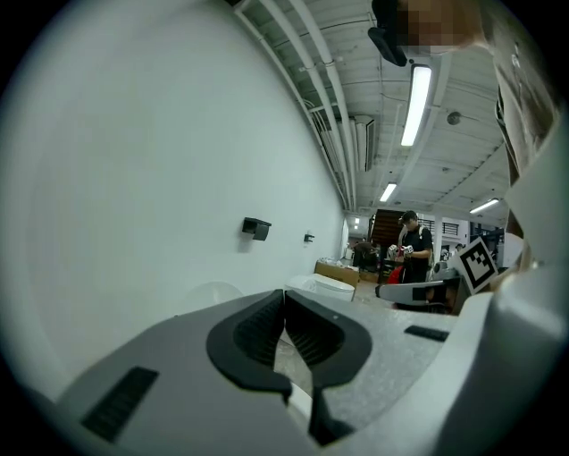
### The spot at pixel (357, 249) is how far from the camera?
13.8 feet

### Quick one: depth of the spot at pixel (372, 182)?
10.0 feet

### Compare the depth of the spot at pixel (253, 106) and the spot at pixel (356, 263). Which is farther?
the spot at pixel (356, 263)

